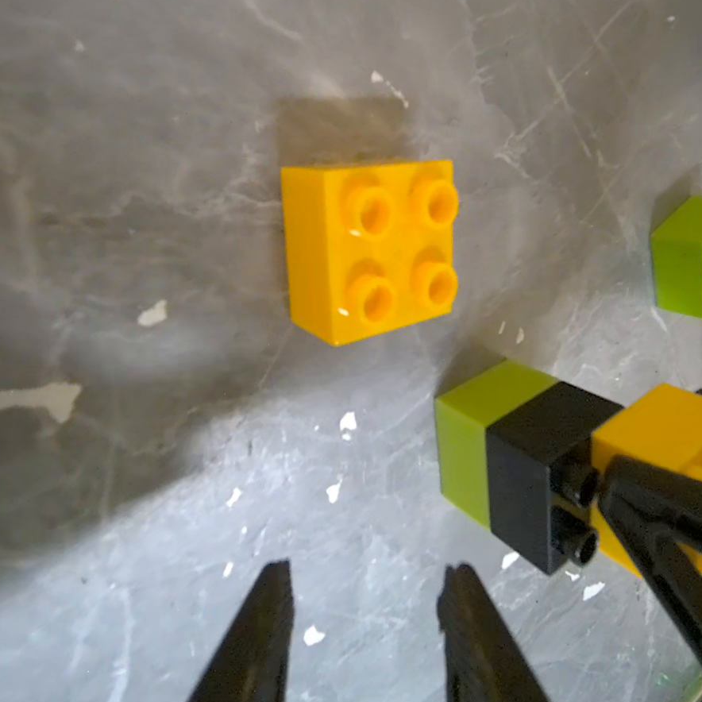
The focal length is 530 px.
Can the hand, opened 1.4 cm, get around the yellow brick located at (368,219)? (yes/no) No
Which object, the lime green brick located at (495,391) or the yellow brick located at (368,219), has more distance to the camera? The lime green brick is the more distant one.
